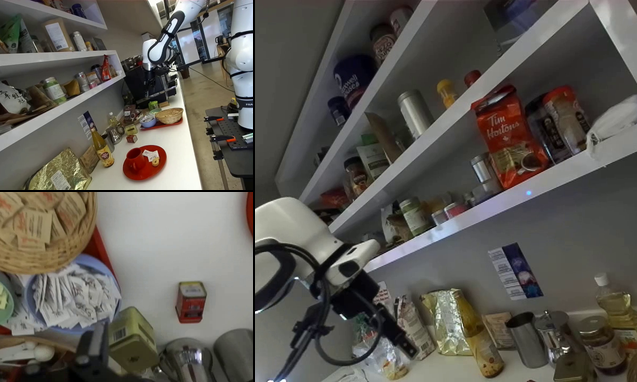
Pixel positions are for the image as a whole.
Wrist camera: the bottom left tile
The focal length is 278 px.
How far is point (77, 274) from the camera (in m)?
0.477
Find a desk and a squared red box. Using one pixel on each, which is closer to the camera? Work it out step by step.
Desk: at (153, 211), depth ~ 43.6 cm
Squared red box: at (191, 303), depth ~ 50.1 cm
Comparison: 43.6 < 50.1
Closer: desk
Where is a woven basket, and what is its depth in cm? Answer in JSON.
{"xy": [21, 262], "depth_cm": 44.3}
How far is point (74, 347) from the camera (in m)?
0.595
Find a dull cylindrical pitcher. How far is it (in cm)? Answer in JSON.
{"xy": [241, 359], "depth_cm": 56.7}
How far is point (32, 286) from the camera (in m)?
0.495
